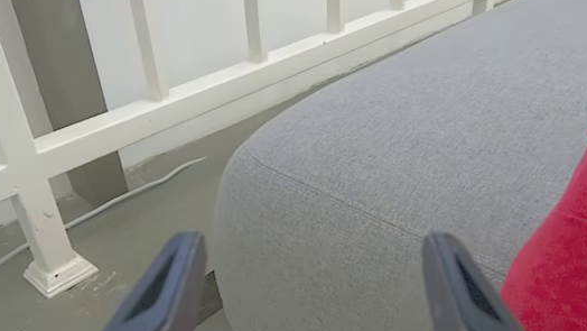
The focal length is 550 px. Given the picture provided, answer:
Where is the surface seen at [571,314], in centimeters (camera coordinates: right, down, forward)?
(13.7, 7.4, 26.2)

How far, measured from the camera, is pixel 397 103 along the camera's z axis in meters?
0.495

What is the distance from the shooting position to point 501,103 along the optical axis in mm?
473

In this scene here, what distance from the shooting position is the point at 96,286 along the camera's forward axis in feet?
2.275

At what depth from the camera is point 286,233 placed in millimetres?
446

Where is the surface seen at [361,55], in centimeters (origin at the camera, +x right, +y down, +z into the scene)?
(13.5, -21.9, 112.2)

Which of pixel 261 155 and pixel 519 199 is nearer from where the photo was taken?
pixel 519 199

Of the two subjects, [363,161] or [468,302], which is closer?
[468,302]

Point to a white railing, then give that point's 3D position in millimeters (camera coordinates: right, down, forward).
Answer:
[26,159], at (-306, -6, 622)

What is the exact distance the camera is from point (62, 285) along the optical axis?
689 millimetres

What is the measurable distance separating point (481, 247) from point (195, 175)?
2.128 ft

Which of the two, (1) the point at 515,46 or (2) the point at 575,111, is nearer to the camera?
(2) the point at 575,111

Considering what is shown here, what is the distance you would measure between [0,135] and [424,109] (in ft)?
1.464

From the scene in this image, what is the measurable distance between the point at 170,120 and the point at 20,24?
0.279m

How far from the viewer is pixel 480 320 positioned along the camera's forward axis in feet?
0.274

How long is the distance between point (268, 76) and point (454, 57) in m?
0.362

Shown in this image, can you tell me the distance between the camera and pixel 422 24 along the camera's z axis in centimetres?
118.6

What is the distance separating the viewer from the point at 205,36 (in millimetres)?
1081
